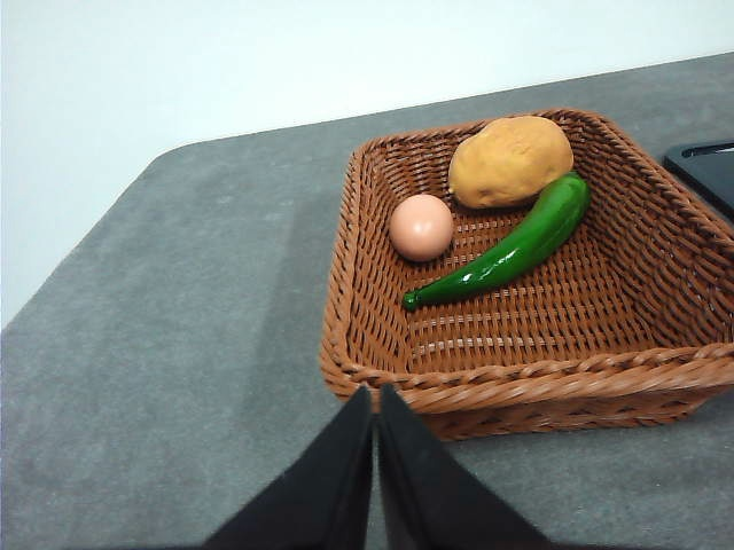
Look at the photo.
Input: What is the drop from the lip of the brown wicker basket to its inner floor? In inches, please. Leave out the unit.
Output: 2
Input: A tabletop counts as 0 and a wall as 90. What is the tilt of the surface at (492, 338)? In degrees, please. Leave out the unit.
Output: 2
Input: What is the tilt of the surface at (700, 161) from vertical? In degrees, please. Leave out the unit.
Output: 84
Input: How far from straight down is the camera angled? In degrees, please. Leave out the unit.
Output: 57
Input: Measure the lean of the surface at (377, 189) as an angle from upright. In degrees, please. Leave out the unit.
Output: 25
